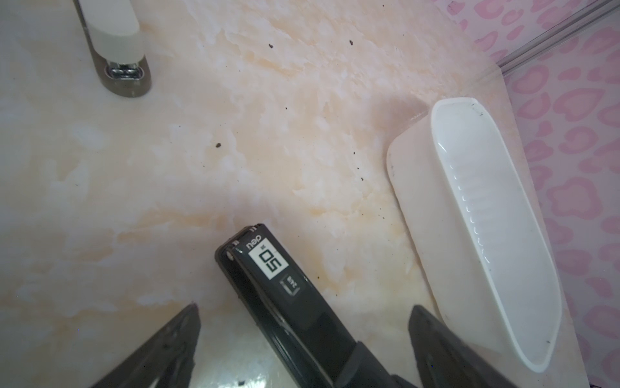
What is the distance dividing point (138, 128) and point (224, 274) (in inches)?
4.06

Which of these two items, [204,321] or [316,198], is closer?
[204,321]

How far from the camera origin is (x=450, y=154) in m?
0.304

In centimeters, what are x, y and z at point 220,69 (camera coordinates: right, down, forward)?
(-6.6, -9.4, 17.6)

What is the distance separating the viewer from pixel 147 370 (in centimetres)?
6.5

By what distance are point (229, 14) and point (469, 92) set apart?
0.478 metres

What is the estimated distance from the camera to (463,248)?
184 mm

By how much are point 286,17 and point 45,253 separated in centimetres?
26.0

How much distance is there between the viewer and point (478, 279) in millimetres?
180

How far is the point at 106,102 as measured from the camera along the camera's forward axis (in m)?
0.133

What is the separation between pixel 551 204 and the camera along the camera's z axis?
52.1cm

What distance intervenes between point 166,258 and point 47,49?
0.132 meters

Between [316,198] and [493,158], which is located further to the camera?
[493,158]

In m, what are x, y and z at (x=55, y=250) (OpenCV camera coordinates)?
(-0.123, 0.026, 0.107)

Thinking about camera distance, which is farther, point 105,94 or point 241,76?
point 241,76

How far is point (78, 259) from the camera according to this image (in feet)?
0.363

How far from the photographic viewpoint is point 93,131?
126mm

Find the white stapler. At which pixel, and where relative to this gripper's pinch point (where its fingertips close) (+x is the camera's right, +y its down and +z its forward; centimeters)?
(115, 40), offset (-9.2, -12.2, 1.4)
